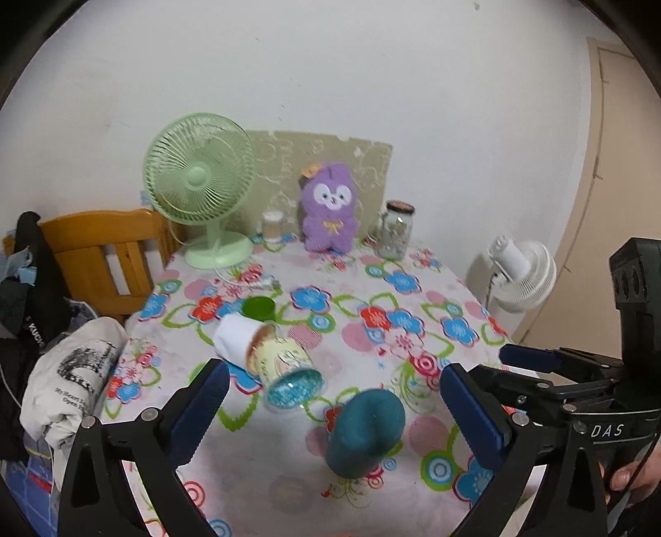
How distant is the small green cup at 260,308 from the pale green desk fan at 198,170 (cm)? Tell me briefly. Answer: Around 25.9 centimeters, point to point.
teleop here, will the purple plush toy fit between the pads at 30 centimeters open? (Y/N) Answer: Y
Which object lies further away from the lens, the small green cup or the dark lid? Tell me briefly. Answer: The farther one is the dark lid.
